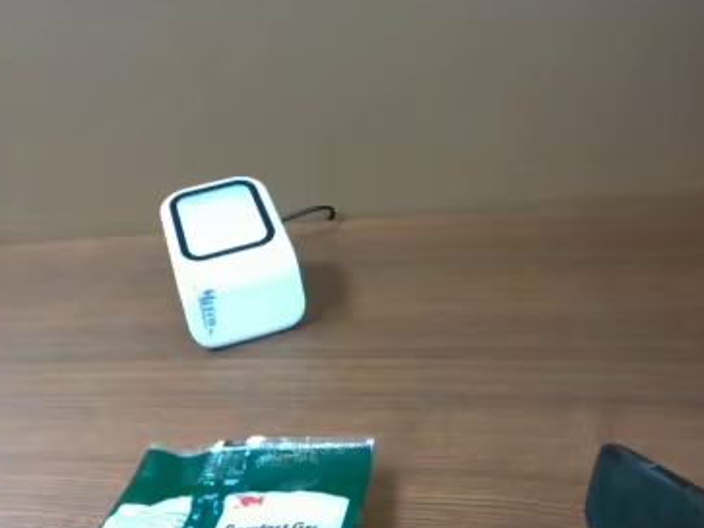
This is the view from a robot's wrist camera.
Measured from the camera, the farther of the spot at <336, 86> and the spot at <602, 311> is the spot at <336, 86>.
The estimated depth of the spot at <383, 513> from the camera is 320 millimeters.
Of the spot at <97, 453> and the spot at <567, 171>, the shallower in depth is the spot at <97, 453>.
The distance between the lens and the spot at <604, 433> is 353 millimeters.
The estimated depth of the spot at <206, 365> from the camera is 444 millimeters.
